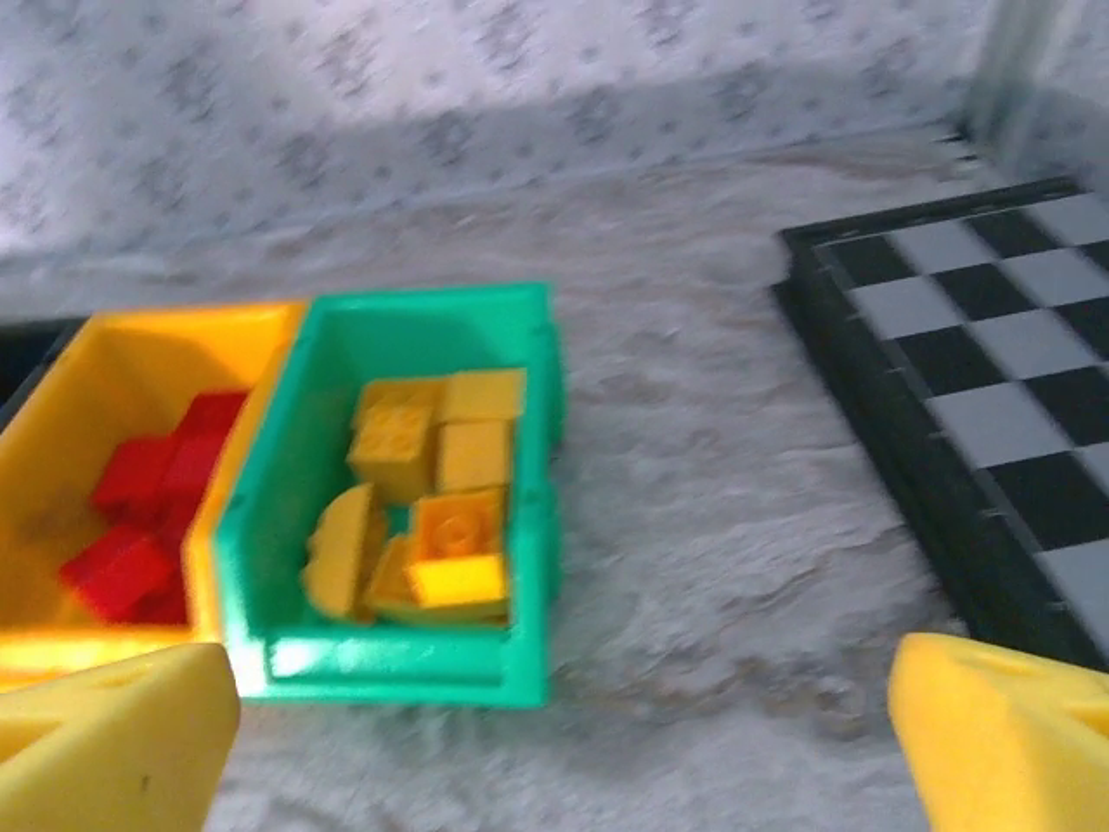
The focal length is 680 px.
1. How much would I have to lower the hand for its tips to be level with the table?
0.186 metres
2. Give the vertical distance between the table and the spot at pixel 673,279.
0.000 metres
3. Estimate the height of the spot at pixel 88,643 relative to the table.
0.046 metres
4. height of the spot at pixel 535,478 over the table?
0.077 metres
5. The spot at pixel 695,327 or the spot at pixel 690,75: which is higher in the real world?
the spot at pixel 690,75
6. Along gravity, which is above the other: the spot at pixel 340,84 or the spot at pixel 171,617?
the spot at pixel 340,84
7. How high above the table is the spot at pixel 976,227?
0.041 metres
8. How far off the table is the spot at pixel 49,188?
0.048 metres
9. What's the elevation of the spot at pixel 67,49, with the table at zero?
0.137 metres
